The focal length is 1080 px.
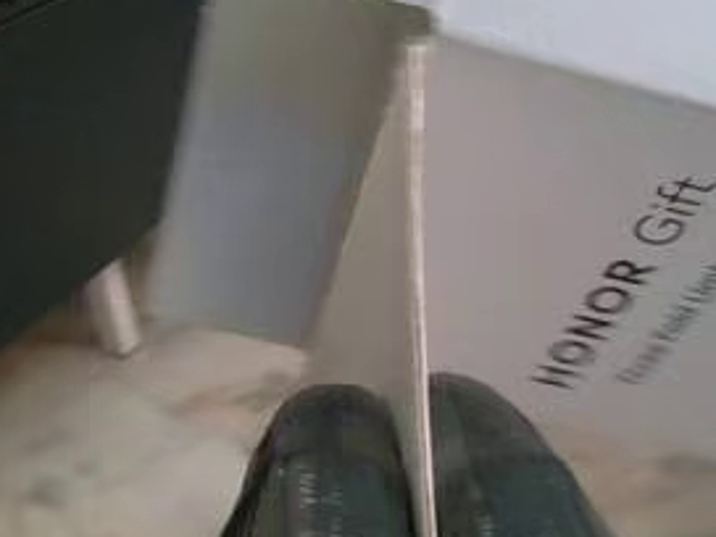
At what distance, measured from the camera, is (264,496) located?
0.230 feet

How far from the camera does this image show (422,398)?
0.258ft

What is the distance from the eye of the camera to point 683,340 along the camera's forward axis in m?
0.14

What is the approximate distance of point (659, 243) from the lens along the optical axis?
12.5 centimetres

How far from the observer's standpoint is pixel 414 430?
7.6cm
